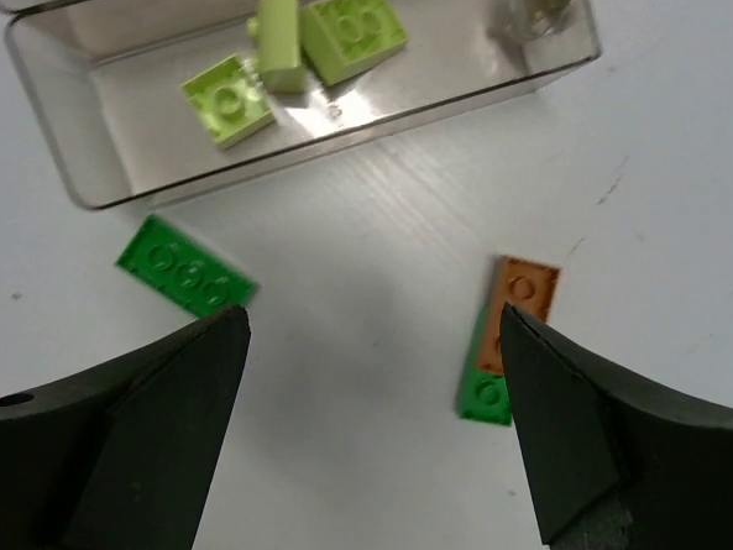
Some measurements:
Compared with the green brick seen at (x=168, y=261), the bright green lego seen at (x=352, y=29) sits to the right in the photo.
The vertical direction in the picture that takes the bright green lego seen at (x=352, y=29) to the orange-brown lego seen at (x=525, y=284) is down.
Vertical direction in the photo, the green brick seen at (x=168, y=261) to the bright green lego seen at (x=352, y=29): up.
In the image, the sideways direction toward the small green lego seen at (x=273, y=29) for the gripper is left.
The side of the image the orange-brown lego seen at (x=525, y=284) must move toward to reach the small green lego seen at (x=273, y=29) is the left.
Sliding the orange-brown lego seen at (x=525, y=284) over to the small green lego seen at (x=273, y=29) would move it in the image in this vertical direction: up.
